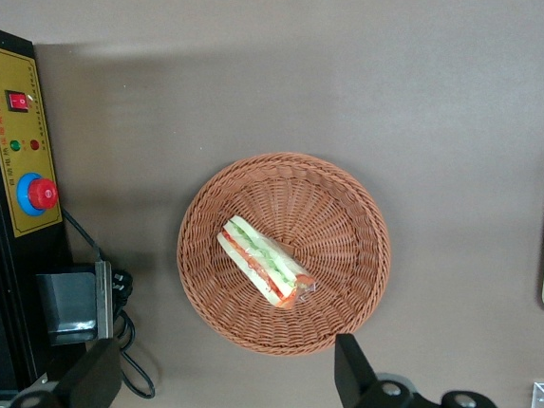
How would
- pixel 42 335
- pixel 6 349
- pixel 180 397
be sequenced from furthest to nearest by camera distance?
pixel 180 397
pixel 42 335
pixel 6 349

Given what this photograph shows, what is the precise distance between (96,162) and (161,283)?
210 mm

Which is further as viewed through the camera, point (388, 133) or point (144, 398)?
point (144, 398)

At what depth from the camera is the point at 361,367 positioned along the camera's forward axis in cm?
11.6

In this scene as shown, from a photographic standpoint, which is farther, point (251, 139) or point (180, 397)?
point (180, 397)

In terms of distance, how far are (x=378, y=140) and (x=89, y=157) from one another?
426mm

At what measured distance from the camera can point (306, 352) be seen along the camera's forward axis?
53.1 centimetres

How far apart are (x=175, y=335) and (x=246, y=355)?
4.78 inches

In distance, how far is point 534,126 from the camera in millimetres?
502

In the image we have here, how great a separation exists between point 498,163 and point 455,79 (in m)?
0.13

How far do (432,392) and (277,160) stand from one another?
455 millimetres

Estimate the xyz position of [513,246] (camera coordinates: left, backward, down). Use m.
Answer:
(-0.356, -0.532, 0.062)

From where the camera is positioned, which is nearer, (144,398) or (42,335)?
(42,335)

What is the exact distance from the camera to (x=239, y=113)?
1.736 ft

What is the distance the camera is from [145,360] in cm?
61.3

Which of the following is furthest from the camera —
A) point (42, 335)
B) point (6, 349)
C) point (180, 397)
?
point (180, 397)

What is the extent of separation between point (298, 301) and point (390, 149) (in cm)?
26.4

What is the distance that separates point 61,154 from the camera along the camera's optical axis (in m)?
0.56

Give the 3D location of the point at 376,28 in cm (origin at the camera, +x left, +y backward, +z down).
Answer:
(-14.0, -49.7, -23.5)

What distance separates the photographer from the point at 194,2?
50.9 centimetres

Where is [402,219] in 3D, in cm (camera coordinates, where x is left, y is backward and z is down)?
(-19.2, -53.8, 2.3)

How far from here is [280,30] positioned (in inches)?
19.94

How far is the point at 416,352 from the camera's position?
572 mm
